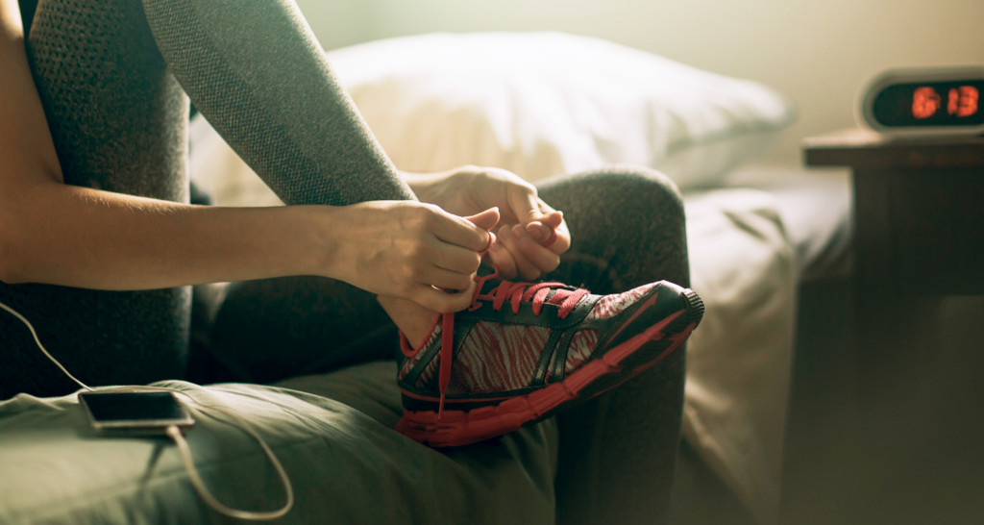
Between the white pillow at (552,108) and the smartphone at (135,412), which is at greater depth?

The white pillow is the more distant one.

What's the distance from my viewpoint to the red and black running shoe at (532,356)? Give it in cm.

I'd say 92.6 cm.

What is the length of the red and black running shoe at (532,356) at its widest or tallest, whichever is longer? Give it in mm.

267 mm.

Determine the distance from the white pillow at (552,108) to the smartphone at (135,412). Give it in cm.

It comes to 87.1 cm.

